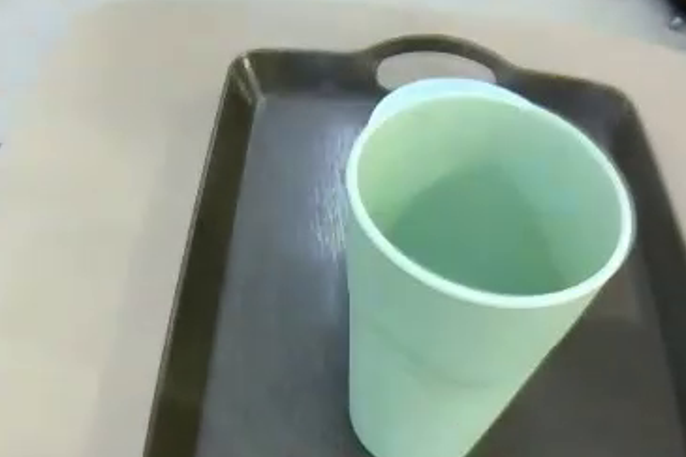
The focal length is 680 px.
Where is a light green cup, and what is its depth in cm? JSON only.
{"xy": [489, 219], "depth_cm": 25.1}
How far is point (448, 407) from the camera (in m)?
0.236
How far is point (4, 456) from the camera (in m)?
0.313
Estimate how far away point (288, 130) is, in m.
0.430
